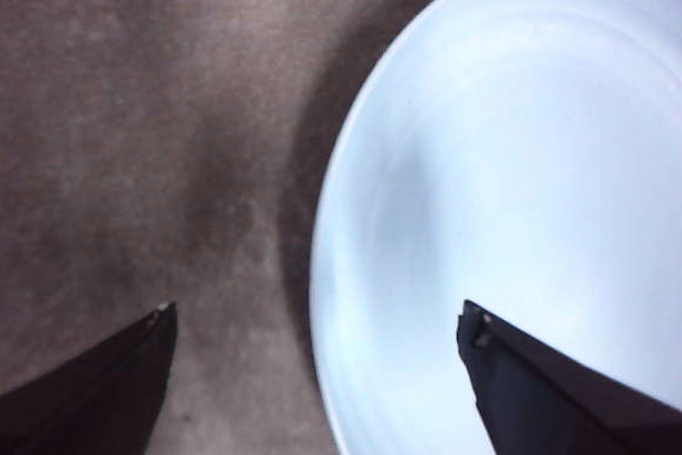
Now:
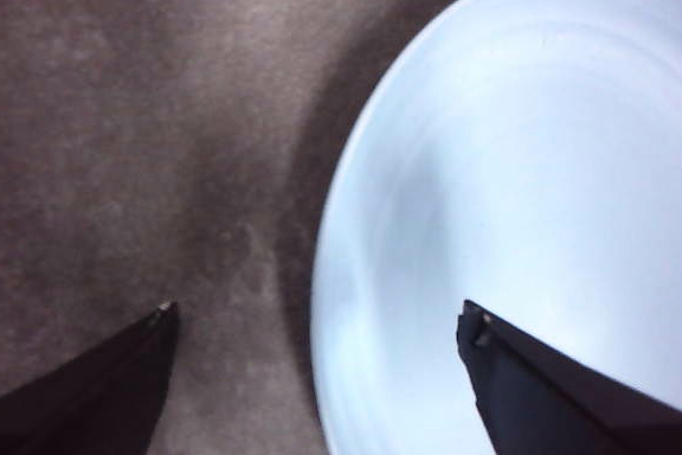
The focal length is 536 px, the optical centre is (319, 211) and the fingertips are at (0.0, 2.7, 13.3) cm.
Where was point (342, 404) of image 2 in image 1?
[341, 378]
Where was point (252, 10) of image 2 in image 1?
out of view
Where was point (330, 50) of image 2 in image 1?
[330, 35]
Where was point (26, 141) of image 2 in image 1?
[44, 116]
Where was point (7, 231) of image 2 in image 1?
[25, 201]
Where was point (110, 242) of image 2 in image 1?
[121, 212]
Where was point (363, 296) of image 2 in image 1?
[358, 276]
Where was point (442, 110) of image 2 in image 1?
[435, 95]
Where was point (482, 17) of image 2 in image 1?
[474, 6]
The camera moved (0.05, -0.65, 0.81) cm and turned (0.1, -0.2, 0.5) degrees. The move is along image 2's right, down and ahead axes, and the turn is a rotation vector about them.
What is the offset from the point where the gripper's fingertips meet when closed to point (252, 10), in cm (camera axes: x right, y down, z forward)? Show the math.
Match in image 1: out of view, so can't triangulate
Estimated depth: about 15.0 cm
Right of the camera = (x - centre x) * depth / focal length = (252 - 319) * 15.0 / 536 = -1.9 cm
Down from the camera = (y - centre y) * depth / focal length = (10 - 211) * 15.0 / 536 = -5.6 cm
Offset = (right, down, depth) - fingertips = (-1.9, -5.6, 15.0) - (0.0, 2.7, 13.3) = (-1.9, -8.3, 1.7) cm
If I closed now, would that point be between the fingertips? no
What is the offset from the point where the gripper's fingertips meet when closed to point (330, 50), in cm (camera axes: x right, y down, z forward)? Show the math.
Match in image 1: (330, 35)
Lens distortion: small
With the camera's turn undone = (330, 35) rotated by (-0.1, 0.2, -0.5) degrees = (330, 36)
Disparity in y = 36 - 50 = -14 px
Pixels from centre = 36 - 211 = -175 px
Depth = (focal length * move down - pixels from centre * move ahead) / disparity = (536 * (-0.65) - (-175) * 0.81) / (-14) = (-348.4 - (-141.75)) / (-14) = -206.65 / (-14) = 14.8 cm
Right of the camera = (x - centre x) * depth / focal length = (330 - 319) * 14.8 / 536 = 0.3 cm
Down from the camera = (y - centre y) * depth / focal length = (50 - 211) * 14.8 / 536 = -4.4 cm
Offset = (right, down, depth) - fingertips = (0.3, -4.4, 14.8) - (0.0, 2.7, 13.3) = (0.3, -7.1, 1.5) cm
If I closed now, would that point be between the fingertips? no
